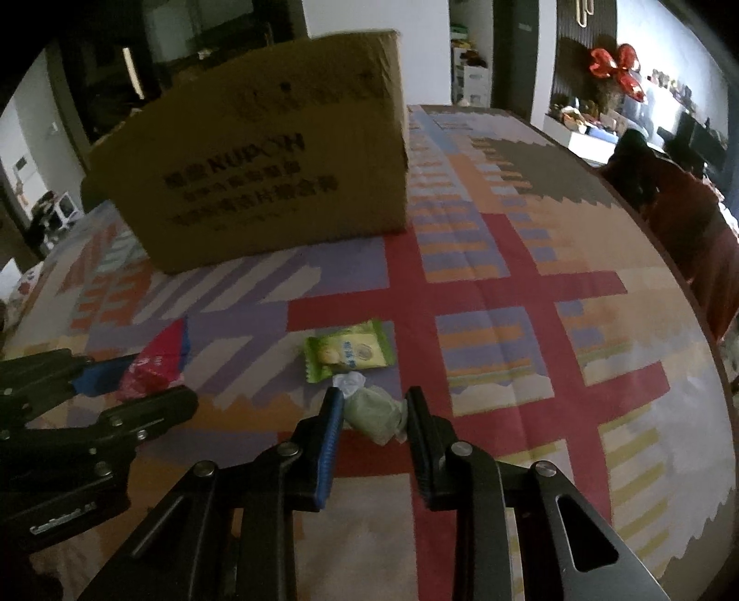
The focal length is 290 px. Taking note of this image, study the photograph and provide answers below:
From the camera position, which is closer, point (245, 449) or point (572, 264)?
point (245, 449)

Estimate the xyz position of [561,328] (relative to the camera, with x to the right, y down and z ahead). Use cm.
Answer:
(12.2, 0.6, 15.6)

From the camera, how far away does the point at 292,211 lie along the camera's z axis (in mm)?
186

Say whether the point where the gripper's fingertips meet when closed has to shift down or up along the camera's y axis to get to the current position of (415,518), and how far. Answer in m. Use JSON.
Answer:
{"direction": "down", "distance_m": 0.057}

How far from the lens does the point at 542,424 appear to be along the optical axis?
0.13m

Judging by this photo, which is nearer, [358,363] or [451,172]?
[358,363]

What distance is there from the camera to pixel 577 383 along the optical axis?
5.31 inches

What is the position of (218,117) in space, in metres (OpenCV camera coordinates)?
(-0.090, -0.117, 0.116)

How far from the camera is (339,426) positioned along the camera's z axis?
98 mm

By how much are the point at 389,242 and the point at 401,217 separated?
21 millimetres

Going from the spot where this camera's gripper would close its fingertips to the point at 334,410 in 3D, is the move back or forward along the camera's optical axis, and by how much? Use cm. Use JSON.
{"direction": "back", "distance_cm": 2.9}

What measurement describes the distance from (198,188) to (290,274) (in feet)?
0.31

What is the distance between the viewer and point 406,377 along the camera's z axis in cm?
15.1

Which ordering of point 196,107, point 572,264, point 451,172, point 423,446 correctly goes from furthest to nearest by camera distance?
point 451,172, point 572,264, point 196,107, point 423,446

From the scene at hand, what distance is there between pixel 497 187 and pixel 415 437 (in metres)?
0.26

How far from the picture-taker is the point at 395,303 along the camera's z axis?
0.586 ft

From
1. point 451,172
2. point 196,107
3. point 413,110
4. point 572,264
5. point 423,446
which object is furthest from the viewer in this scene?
point 413,110

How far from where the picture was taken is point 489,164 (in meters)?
0.28

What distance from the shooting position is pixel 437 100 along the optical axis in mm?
1030

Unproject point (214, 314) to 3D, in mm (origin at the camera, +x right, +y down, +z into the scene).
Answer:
(-119, -3, 190)

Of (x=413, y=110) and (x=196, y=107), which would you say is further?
(x=413, y=110)

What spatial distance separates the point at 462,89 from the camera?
7.808 feet

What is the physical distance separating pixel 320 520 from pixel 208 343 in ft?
0.45

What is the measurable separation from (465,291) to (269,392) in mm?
136

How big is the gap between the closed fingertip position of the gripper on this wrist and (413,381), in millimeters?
28

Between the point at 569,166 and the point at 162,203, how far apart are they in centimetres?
46.7

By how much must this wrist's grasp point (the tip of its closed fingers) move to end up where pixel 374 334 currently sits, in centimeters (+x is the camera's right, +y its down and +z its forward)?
(-0.1, -2.7, 3.2)
